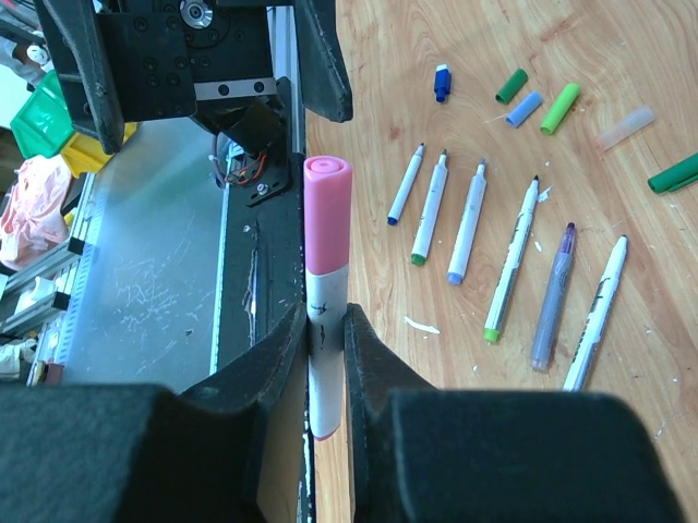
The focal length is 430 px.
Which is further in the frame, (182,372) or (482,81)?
(182,372)

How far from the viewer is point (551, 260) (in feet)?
0.989

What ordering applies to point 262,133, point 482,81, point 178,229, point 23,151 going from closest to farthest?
point 482,81 → point 262,133 → point 178,229 → point 23,151

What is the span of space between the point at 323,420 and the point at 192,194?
54.1 centimetres

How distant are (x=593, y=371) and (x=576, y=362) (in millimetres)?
13

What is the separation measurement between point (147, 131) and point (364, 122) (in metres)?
0.543

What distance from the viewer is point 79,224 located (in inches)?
32.51

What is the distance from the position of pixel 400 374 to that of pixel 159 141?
80.2 centimetres

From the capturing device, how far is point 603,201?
11.67 inches

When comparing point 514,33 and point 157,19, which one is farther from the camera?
point 514,33

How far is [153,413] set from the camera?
34 millimetres

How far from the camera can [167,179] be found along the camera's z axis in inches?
27.18

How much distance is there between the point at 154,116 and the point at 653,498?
0.795 feet

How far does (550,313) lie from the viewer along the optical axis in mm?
280

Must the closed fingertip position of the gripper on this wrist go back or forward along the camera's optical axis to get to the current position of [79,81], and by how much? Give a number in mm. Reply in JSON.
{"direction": "forward", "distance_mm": 43}

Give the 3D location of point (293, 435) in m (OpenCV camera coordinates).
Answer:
(-0.012, 0.040, 0.095)

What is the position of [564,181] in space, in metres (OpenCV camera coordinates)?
(0.165, -0.058, 0.318)

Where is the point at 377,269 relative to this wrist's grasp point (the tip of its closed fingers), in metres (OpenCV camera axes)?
(0.035, -0.010, 0.235)

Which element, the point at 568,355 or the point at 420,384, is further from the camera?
the point at 568,355

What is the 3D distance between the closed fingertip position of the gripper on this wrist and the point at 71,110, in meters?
0.161

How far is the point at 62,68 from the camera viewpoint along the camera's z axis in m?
0.193

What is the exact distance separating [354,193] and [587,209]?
216 mm

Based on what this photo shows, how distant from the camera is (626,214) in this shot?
0.934 ft

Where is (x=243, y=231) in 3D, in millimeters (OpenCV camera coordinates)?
(-124, -33, 514)

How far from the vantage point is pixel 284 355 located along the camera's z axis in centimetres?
9.6

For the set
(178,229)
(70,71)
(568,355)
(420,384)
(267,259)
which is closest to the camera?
(420,384)

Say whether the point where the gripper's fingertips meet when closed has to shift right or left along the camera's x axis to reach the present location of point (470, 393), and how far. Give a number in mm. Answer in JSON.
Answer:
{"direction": "right", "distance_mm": 17}
